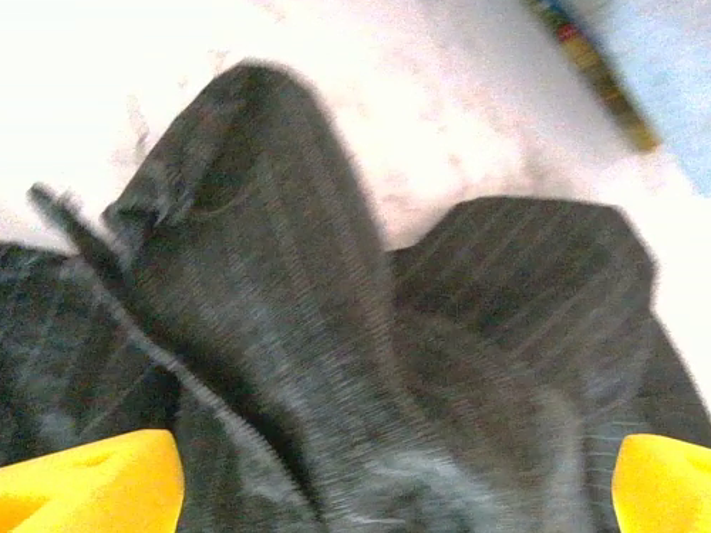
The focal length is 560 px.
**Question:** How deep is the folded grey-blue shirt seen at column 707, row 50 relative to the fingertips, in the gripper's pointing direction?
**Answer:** Looks like 20.8 cm.

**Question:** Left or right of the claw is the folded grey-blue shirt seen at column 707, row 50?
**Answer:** Going by the photo, right.

